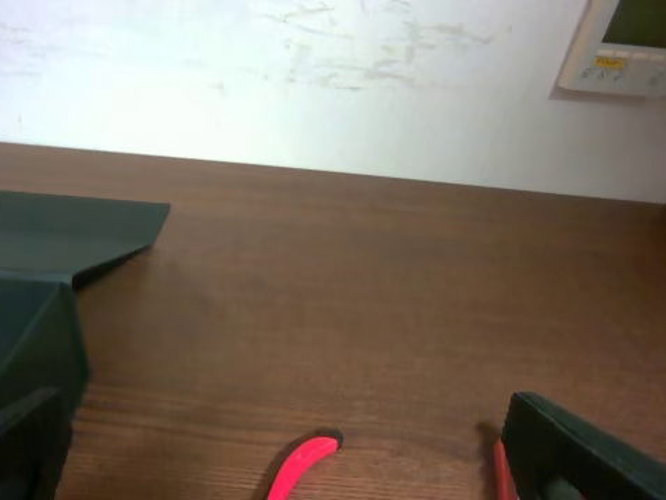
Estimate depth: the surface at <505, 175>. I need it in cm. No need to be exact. Around 65 cm
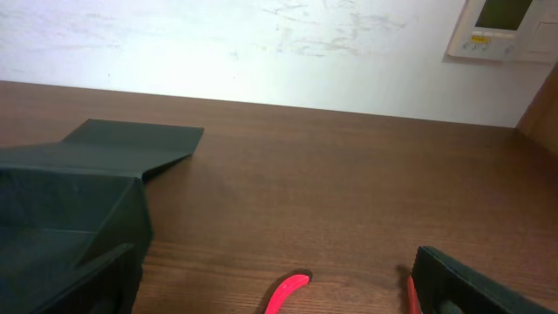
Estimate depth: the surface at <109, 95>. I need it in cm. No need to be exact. Around 59 cm
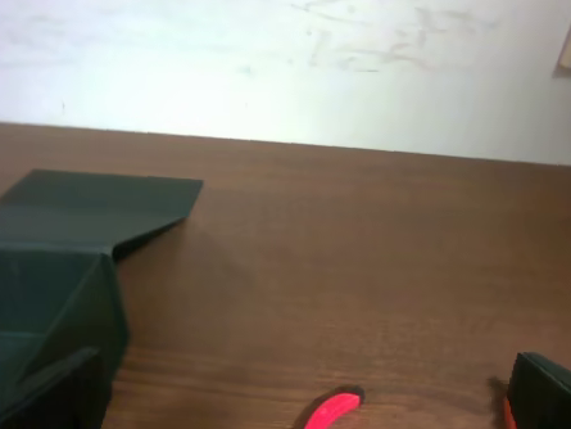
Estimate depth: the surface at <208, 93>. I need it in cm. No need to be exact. Around 60 cm
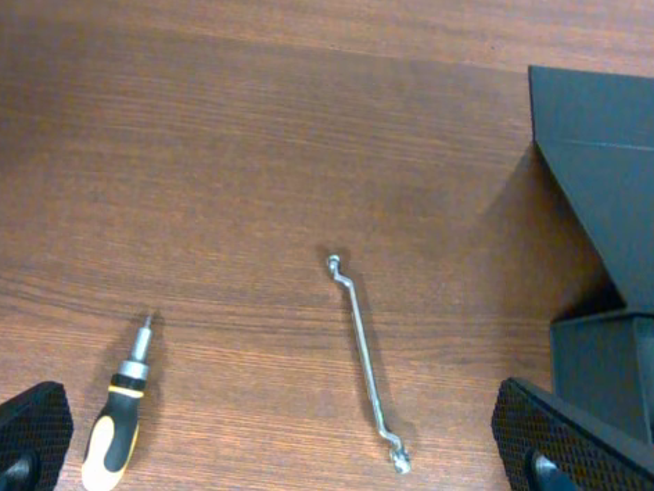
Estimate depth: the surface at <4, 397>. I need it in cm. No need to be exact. Around 30 cm
